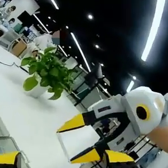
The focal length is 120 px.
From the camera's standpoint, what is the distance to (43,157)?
33.8 cm

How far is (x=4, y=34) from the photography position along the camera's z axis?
2.189m

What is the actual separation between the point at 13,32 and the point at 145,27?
3200 millimetres

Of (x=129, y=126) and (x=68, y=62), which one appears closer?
(x=129, y=126)

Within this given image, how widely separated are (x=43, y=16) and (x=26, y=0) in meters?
1.260

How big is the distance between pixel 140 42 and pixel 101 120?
3401 millimetres

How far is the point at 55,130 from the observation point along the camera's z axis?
0.614m

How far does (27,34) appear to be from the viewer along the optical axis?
4562mm

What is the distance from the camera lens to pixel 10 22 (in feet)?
10.320

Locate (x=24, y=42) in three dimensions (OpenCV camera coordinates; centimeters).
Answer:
(-225.4, -175.1, 421.0)

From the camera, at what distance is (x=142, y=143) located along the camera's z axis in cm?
450.0

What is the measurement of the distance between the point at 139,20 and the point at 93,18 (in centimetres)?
167.0

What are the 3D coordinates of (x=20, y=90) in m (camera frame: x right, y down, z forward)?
(-0.354, 0.032, 0.608)

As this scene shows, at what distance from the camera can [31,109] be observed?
0.563m

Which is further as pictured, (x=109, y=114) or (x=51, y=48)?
(x=51, y=48)

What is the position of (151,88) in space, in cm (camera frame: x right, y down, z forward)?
(245.1, 6.2, 386.2)

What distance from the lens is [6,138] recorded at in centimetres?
22.0

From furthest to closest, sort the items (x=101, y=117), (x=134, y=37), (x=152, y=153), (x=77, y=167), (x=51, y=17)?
(x=51, y=17) > (x=134, y=37) > (x=152, y=153) > (x=77, y=167) > (x=101, y=117)

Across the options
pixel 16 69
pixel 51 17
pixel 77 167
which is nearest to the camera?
pixel 77 167

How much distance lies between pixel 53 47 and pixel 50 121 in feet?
1.519

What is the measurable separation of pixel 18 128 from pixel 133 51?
12.382ft

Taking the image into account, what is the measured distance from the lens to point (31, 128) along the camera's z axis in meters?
0.427

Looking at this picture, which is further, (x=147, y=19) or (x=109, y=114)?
(x=147, y=19)
